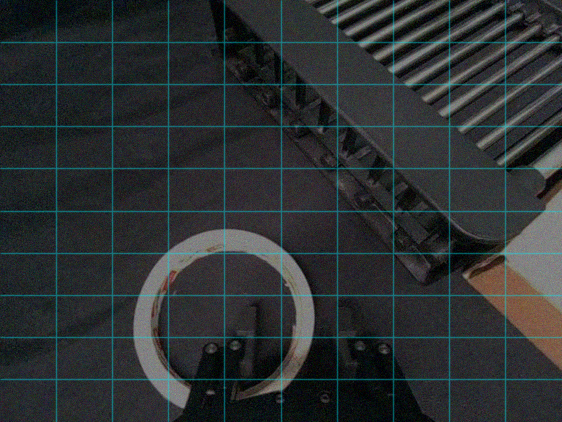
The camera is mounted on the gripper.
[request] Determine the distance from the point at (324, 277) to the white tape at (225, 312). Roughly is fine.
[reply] approx 59 mm
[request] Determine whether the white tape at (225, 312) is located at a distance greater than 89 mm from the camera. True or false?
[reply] true
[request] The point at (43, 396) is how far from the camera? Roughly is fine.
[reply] 172 mm, roughly.
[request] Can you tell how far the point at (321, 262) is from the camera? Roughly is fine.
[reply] Its depth is about 199 mm.
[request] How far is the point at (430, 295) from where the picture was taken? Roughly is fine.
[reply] Its depth is about 190 mm.
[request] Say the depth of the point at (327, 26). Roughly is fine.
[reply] Somewhere near 155 mm.
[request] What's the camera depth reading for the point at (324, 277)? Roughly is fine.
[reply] 196 mm, roughly.
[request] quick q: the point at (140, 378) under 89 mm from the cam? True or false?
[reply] false
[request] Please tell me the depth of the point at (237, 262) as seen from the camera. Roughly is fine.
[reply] About 200 mm from the camera.
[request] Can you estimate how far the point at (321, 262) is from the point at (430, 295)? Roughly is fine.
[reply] Best guess: 62 mm.
